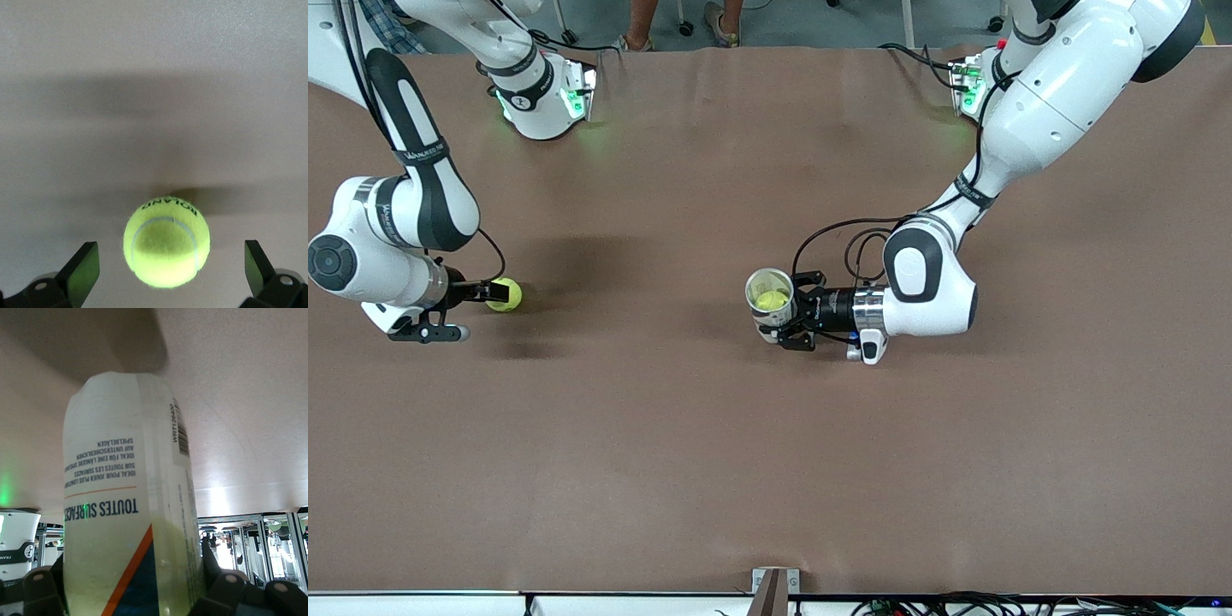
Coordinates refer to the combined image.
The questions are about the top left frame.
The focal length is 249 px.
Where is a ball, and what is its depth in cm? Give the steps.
Location: (166, 240)
Opposite edges: (166, 196), (166, 288)
Size in pixels = 288 - 196 = 92 px
Actual size ≈ 6.6 cm
Distance = focal length × actual size / size in pixels = 249 × 6.6 / 92 = 17.9 cm
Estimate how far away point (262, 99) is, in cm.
18.6
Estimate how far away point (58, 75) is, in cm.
18.3
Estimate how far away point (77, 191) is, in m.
0.22
